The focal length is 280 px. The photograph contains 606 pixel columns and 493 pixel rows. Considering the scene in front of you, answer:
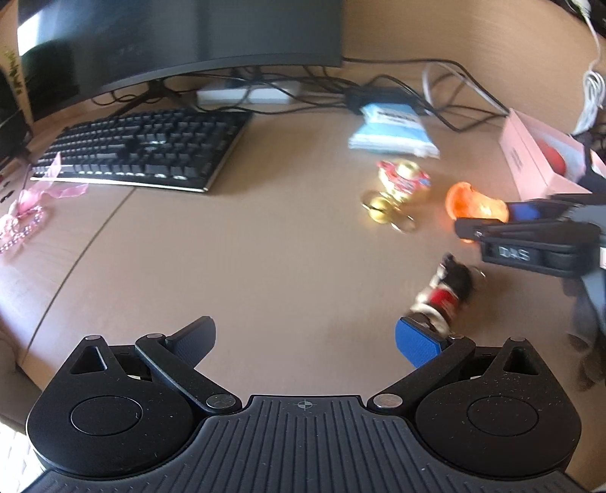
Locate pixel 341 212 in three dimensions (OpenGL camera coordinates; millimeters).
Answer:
(33, 37, -260)

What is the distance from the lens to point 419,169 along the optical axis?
26.5 cm

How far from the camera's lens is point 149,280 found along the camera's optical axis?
21.7 cm

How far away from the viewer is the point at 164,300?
205 mm

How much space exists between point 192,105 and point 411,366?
51.2cm

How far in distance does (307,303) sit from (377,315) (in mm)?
51

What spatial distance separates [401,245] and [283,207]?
114 mm

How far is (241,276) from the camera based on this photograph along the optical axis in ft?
0.71

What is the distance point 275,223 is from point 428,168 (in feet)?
0.64

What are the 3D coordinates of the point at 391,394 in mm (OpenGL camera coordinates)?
(22, -36, -63)

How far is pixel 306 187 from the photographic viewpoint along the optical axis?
0.933 ft

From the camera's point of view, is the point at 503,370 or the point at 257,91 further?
the point at 257,91

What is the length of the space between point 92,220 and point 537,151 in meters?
0.54

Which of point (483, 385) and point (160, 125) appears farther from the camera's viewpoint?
point (160, 125)

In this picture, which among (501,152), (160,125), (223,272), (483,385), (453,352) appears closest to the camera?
(483,385)

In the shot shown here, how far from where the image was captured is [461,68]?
0.33 m

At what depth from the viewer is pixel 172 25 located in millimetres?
286

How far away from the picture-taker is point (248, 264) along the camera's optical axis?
0.741 feet

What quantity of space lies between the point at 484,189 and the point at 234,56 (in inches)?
14.66

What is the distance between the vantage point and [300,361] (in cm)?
17.5

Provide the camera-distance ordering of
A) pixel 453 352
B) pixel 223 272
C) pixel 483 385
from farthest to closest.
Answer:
pixel 223 272
pixel 453 352
pixel 483 385

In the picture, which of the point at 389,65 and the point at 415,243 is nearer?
the point at 415,243

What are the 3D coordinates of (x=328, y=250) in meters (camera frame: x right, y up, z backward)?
(0.019, 0.002, -0.232)
